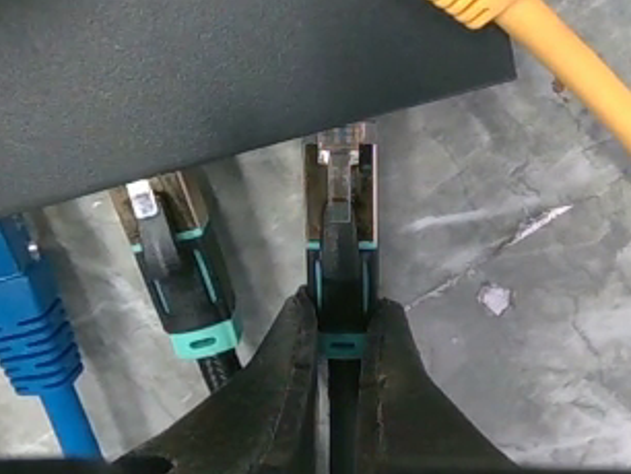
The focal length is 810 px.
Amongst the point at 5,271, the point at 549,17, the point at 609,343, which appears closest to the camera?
the point at 549,17

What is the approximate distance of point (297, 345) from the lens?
11.7 cm

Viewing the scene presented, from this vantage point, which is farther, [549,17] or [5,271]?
[5,271]

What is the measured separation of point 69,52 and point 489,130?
0.069 meters

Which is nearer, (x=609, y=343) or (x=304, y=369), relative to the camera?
(x=304, y=369)

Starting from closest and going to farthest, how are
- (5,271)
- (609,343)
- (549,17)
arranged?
(549,17)
(5,271)
(609,343)

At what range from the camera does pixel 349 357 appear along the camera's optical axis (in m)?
0.121

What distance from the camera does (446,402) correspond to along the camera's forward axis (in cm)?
9.4

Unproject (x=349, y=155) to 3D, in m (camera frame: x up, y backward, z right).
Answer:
(0.013, -0.131, 0.006)

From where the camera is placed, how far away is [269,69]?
109 mm

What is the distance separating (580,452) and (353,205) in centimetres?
7.5

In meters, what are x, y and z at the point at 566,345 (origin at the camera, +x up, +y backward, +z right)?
(-0.021, -0.154, 0.048)

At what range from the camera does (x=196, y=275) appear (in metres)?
0.131

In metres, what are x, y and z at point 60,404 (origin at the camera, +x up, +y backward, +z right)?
(-0.029, -0.143, -0.043)

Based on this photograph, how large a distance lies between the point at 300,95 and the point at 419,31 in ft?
0.060

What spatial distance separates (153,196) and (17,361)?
1.53 inches

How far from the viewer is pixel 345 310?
0.133 m

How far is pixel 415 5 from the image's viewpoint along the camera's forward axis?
4.12 inches

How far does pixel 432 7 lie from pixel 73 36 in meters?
0.047

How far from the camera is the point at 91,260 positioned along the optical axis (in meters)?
0.150

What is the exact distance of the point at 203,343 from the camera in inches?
5.31

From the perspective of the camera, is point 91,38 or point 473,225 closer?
point 91,38

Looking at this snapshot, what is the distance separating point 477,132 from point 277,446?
7.5 cm
